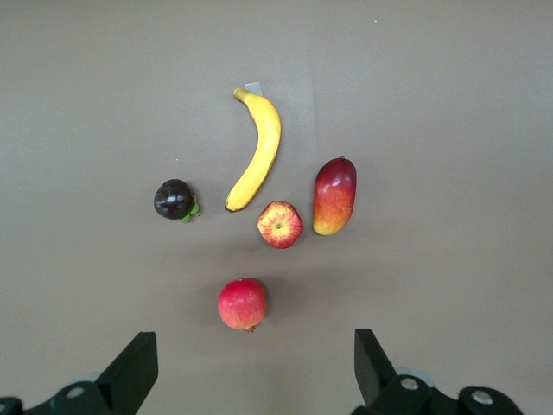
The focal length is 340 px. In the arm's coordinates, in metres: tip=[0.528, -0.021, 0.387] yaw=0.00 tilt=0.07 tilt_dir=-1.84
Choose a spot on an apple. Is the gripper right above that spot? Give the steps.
Apple: at (280, 225)
Going straight down, the gripper lands at: (276, 218)
Error right in the image ≈ 0.006 m
Error up in the image ≈ -0.011 m
Image right, in the arm's axes = (cos(yaw), sin(yaw)) = (cos(0.00), sin(0.00)) = (1.000, 0.000)
Image up, in the arm's axes = (-sin(yaw), cos(yaw)) = (0.000, 1.000)
Move = error right * image right + error up * image up = 0.006 * (1.000, 0.000) + (-0.011) * (0.000, 1.000) = (0.006, -0.011) m
Target = tip + move = (0.528, -0.021) + (0.006, -0.011) = (0.534, -0.032) m
Distance to move = sqrt(0.006^2 + (-0.011)^2) = 0.013 m
Lined up (within 0.02 m)? 0.013 < 0.02, so yes
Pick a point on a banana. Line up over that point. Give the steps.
Banana: at (257, 151)
Going straight down, the gripper lands at: (276, 218)
Error right in the image ≈ -0.026 m
Error up in the image ≈ 0.097 m
Image right, in the arm's axes = (cos(yaw), sin(yaw)) = (cos(0.00), sin(0.00)) = (1.000, 0.000)
Image up, in the arm's axes = (-sin(yaw), cos(yaw)) = (0.000, 1.000)
Move = error right * image right + error up * image up = -0.026 * (1.000, 0.000) + 0.097 * (0.000, 1.000) = (-0.026, 0.097) m
Target = tip + move = (0.528, -0.021) + (-0.026, 0.097) = (0.502, 0.076) m
Distance to move = sqrt((-0.026)^2 + 0.097^2) = 0.100 m
Already lined up (within 0.02 m)? 0.100 >= 0.02, so no
